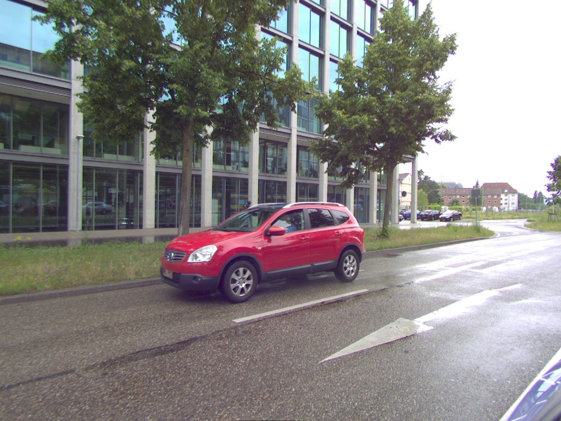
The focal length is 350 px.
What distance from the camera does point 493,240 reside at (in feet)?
57.7

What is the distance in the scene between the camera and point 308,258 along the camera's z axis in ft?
21.4

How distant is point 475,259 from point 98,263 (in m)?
10.7

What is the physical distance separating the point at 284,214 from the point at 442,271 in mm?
4666

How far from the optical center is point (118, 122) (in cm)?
853

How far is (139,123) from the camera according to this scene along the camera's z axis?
10.3m

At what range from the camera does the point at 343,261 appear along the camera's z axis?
7.32 m

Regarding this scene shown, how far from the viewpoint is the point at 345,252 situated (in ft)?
24.0

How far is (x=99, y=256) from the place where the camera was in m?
9.51

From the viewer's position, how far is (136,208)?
21.0m

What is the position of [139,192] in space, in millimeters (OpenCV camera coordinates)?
(-8700, -1046, 21151)

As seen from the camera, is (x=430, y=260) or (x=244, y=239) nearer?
(x=244, y=239)

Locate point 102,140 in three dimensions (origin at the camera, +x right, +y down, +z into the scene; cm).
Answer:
(-549, -206, 1054)

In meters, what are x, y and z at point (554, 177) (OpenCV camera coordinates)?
(33.79, -3.97, 43.88)

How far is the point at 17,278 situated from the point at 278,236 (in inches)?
192

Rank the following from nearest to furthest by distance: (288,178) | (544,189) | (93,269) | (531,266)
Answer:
(93,269), (531,266), (288,178), (544,189)

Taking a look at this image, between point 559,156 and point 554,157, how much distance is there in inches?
23.8

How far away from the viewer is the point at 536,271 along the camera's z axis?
341 inches

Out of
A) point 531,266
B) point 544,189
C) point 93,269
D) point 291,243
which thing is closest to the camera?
point 291,243

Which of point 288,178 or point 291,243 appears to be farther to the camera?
point 288,178

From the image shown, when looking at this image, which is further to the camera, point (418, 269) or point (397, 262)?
point (397, 262)

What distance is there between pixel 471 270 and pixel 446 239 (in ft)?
26.4

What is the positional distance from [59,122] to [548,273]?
899 inches
